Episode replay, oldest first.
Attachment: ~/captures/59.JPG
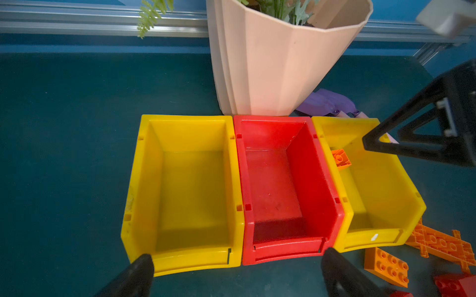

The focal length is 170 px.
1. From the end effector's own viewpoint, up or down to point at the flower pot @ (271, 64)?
up
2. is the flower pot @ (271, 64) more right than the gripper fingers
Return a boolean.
True
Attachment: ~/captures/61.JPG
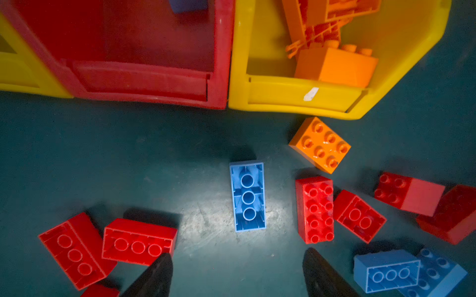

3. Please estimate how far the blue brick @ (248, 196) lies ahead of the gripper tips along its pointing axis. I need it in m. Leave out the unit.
0.076
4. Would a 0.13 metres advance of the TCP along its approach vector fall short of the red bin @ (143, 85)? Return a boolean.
False
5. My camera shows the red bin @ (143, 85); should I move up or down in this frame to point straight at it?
up
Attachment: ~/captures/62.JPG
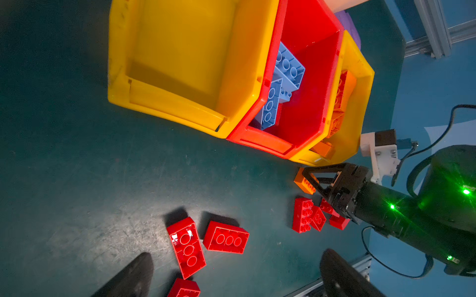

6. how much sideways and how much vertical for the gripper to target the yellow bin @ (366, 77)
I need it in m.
0.237 to the right / 0.079 up
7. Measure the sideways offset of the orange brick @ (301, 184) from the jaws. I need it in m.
0.135 to the right
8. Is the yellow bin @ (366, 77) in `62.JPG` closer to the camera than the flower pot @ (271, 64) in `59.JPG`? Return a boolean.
False
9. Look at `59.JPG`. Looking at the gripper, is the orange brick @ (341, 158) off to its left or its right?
right
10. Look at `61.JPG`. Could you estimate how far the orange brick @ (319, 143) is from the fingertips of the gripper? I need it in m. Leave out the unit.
0.129
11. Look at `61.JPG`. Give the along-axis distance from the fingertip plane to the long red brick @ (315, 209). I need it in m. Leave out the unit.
0.072
